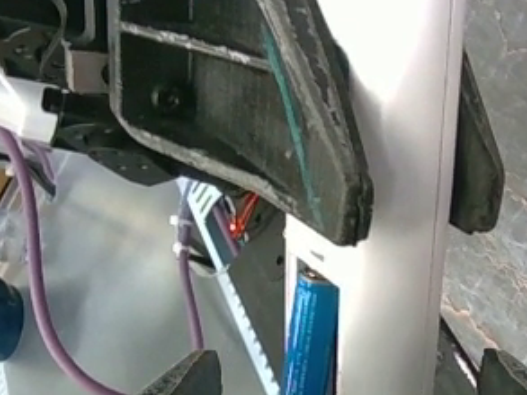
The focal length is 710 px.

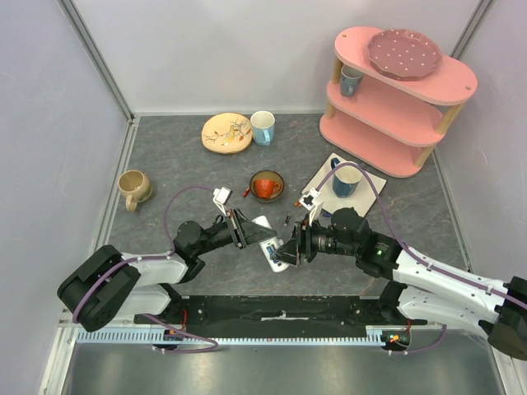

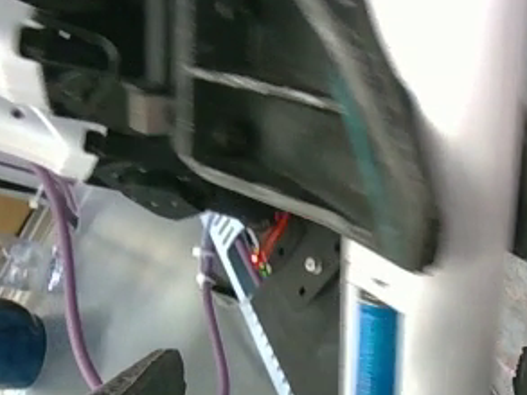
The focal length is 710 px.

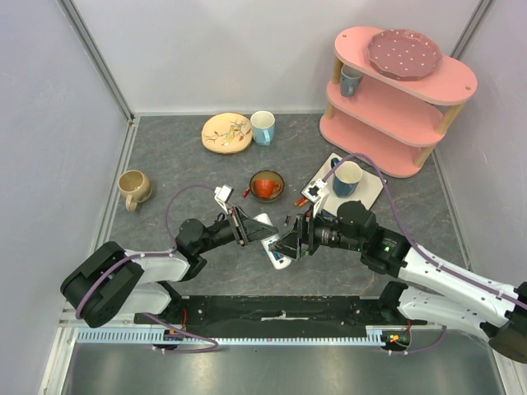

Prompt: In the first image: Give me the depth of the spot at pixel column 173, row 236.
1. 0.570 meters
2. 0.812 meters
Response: 1

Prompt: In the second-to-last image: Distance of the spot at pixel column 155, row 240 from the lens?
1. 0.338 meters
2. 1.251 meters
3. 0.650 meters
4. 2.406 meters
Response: 3

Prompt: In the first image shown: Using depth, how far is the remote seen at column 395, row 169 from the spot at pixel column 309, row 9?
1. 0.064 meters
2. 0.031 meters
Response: 2

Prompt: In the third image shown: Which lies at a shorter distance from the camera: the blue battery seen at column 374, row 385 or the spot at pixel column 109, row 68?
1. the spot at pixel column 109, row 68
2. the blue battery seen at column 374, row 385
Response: 2

